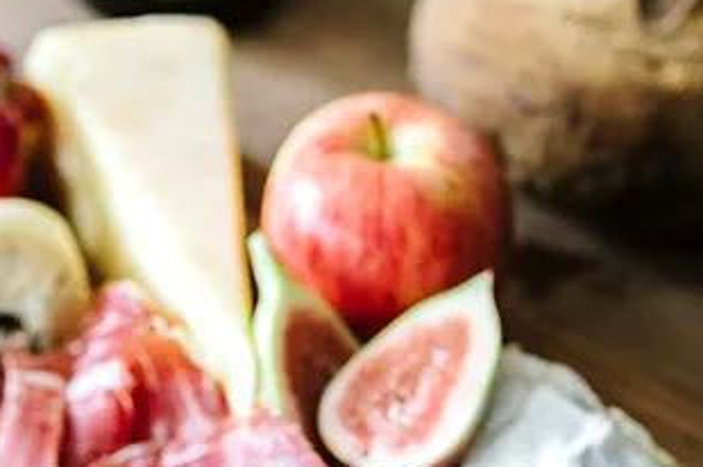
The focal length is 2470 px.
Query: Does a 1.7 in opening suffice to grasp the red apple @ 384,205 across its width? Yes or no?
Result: no
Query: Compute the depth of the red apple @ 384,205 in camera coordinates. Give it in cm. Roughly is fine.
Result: Close to 64 cm.
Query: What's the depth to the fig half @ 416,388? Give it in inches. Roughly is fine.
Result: It's 25 in away.
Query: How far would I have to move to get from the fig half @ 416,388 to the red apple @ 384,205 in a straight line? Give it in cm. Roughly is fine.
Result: Roughly 5 cm in a straight line.
